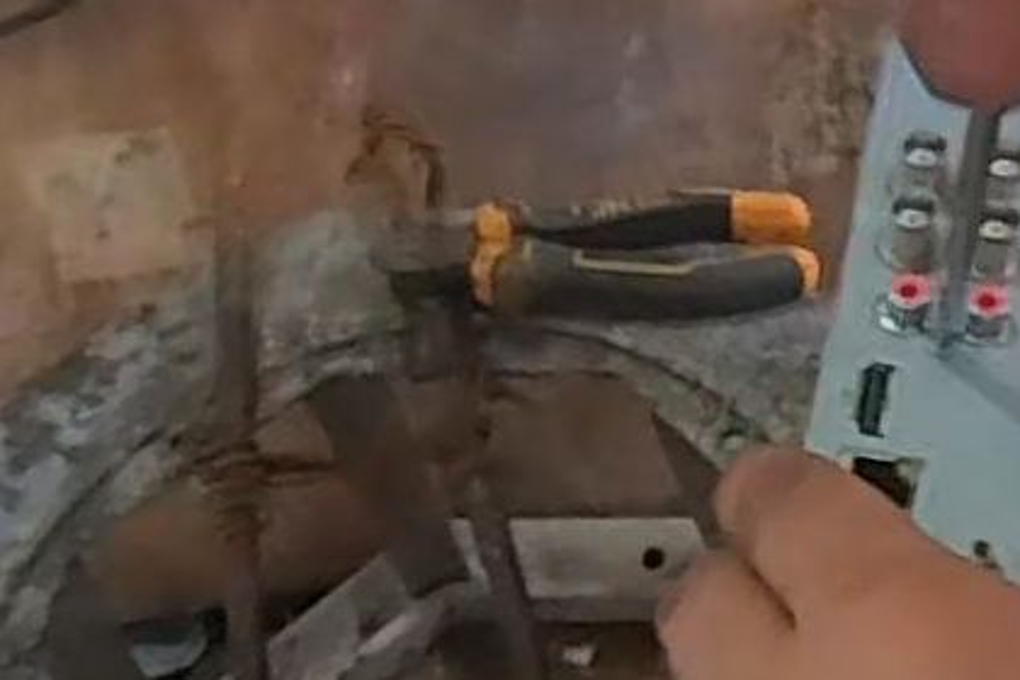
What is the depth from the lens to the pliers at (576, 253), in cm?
57.5
